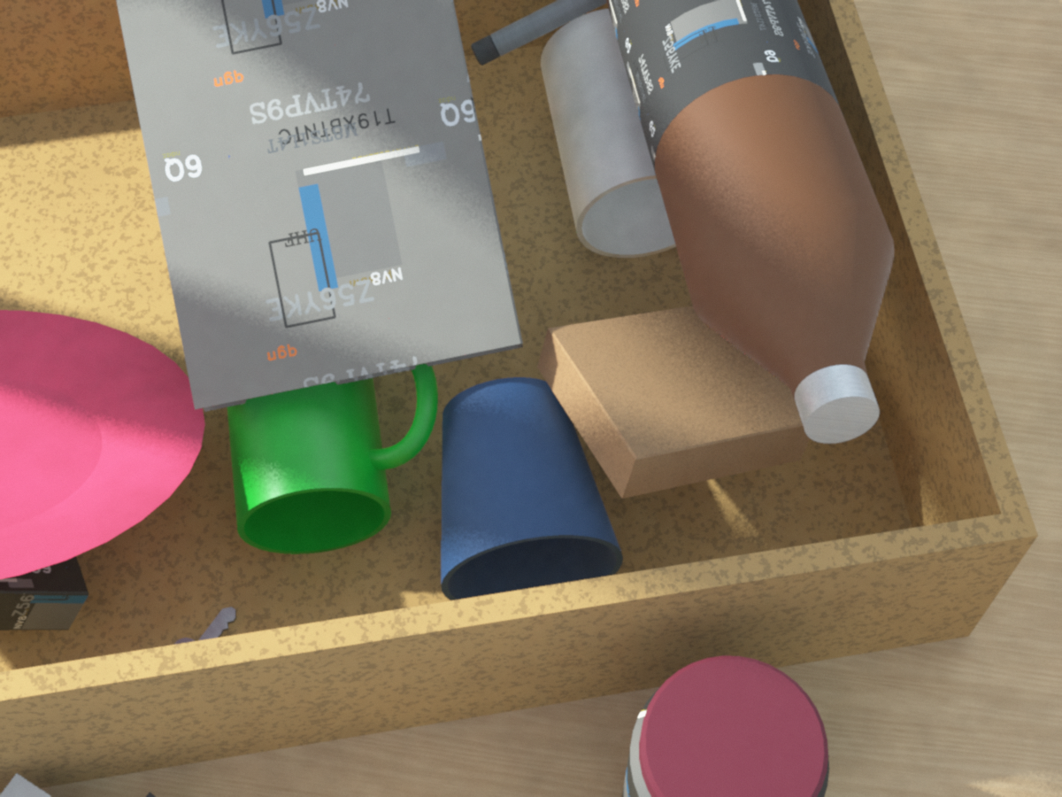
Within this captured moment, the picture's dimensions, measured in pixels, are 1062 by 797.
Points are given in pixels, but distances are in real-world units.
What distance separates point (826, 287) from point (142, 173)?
42.3 cm

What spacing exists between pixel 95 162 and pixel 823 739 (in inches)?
20.32

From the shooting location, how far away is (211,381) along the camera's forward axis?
719mm

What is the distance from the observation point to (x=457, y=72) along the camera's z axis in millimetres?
726

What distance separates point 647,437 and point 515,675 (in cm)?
11.9

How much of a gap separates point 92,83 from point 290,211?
23.1 centimetres

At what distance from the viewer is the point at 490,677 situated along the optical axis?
0.689m

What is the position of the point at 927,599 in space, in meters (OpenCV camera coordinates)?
(0.173, 0.088, 0.693)

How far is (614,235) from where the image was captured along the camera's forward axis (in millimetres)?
851

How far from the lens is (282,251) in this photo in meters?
0.722

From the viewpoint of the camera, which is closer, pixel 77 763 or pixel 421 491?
pixel 77 763

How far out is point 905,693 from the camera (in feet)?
2.423

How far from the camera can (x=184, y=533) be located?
0.776 m

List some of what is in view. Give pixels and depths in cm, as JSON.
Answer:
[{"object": "mug", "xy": [319, 458], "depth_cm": 71.7}, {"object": "bottle", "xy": [763, 194], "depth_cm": 64.4}]

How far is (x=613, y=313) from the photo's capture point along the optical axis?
0.834 metres

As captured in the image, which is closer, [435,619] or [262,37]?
[435,619]

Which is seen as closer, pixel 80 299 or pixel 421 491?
pixel 421 491

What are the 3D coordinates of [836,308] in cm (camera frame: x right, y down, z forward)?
(12.2, -3.6, 63.1)
